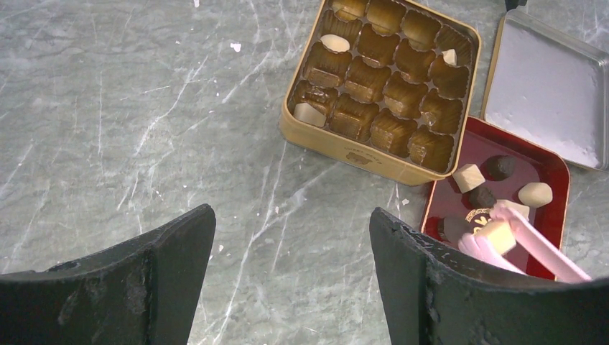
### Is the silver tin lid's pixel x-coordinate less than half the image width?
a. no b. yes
a.

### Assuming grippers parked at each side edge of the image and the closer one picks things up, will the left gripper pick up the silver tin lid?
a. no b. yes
a.

